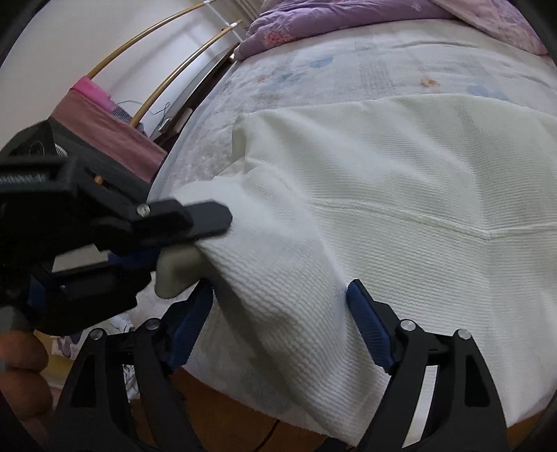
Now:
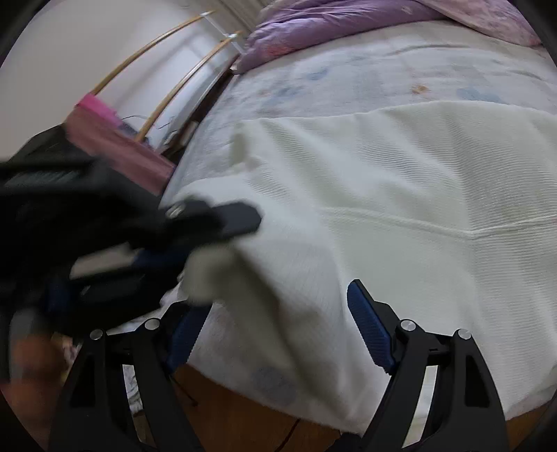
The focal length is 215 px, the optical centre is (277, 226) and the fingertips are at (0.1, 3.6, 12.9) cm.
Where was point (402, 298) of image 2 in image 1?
[411, 299]
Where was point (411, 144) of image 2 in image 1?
[423, 135]
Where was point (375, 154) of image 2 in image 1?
[384, 144]
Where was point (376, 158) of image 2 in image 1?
[385, 148]
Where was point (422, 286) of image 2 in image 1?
[432, 286]
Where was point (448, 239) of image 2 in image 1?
[463, 237]
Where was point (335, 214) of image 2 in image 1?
[339, 207]
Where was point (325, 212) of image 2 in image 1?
[329, 204]
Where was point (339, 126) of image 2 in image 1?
[344, 113]
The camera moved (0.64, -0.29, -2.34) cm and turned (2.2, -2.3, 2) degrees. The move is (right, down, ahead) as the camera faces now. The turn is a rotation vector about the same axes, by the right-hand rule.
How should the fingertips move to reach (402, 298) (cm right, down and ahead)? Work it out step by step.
Match in image 1: (411, 299)
Lens distortion: too large to triangulate
Depth by eye ≈ 15.7 cm
Right of the camera ≈ 11.0 cm
Down from the camera ≈ 6.4 cm
From the fingertips = (right, down, depth) - fingertips = (11.0, 6.4, 15.7) - (0.1, 3.6, 12.9) = (10.9, 2.8, 2.8) cm
Between the fingers? no
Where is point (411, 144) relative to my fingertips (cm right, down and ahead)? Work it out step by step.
Match in image 1: (423, 135)
Lens distortion: too large to triangulate
Depth by eye ≈ 20.8 cm
Right of the camera ≈ 16.2 cm
Down from the camera ≈ -9.8 cm
From the fingertips = (right, down, depth) - fingertips = (16.2, -9.8, 20.8) - (0.1, 3.6, 12.9) = (16.1, -13.4, 7.9) cm
Between the fingers? no
